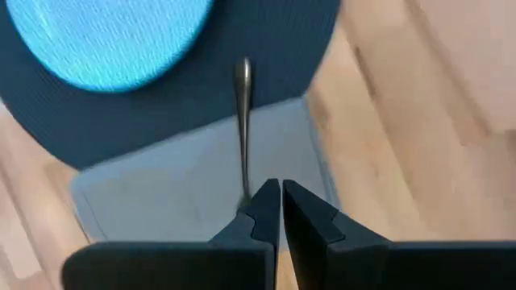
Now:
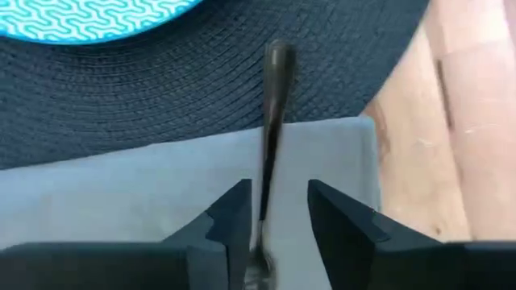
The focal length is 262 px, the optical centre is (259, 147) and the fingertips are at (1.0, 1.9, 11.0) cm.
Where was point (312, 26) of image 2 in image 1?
[263, 42]
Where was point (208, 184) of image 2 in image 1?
[209, 158]
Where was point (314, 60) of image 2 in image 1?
[265, 66]
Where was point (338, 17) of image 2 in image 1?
[278, 32]
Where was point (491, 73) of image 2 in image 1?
[399, 51]
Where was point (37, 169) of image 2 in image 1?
[115, 162]
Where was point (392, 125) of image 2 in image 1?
[328, 101]
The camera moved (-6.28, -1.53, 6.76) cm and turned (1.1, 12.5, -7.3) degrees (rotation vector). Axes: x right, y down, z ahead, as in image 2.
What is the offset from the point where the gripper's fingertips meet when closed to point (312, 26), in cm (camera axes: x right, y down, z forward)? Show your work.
Same point in image 1: (263, 42)
Lens distortion: small
Corrected for the turn = (263, 42) rotated by (-1.1, -12.5, 7.3) degrees = (219, 44)
Disparity in x = 219 − 312 = -93 px
Pixels from centre = 219 − 259 = -40 px
Depth = (focal length × move right − pixels from centre × move ahead) ÷ disparity = (262 × (-6.28) − (-40) × 6.76) ÷ (-93) = (-1645.36 − (-270.4)) ÷ (-93) = -1374.96 ÷ (-93) = 14.8 cm
Right of the camera = (x − centre x) × depth ÷ focal length = (312 − 259) × 14.8 ÷ 262 = 3.0 cm
Down from the camera = (y − centre y) × depth ÷ focal length = (26 − 147) × 14.8 ÷ 262 = -6.8 cm
Offset = (right, down, depth) − fingertips = (3.0, -6.8, 14.8) − (1.0, 1.9, 11.0) = (2.0, -8.7, 3.8) cm
Would the fingertips close on that exact spot? no
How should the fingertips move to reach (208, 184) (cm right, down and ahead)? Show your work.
Same point in image 1: (209, 158)
Lens distortion: small
Corrected for the turn = (209, 158) rotated by (-1.1, -12.5, 7.3) degrees = (145, 153)
Disparity in x = 145 − 208 = -63 px
Pixels from centre = 145 − 259 = -114 px
Depth = (focal length × move right − pixels from centre × move ahead) ÷ disparity = (262 × (-6.28) − (-114) × 6.76) ÷ (-63) = (-1645.36 − (-770.64)) ÷ (-63) = -874.72 ÷ (-63) = 13.9 cm
Right of the camera = (x − centre x) × depth ÷ focal length = (208 − 259) × 13.9 ÷ 262 = -2.7 cm
Down from the camera = (y − centre y) × depth ÷ focal length = (184 − 147) × 13.9 ÷ 262 = 2.0 cm
Offset = (right, down, depth) − fingertips = (-2.7, 2.0, 13.9) − (1.0, 1.9, 11.0) = (-3.7, 0.1, 2.9) cm
Would the fingertips close on that exact spot? no
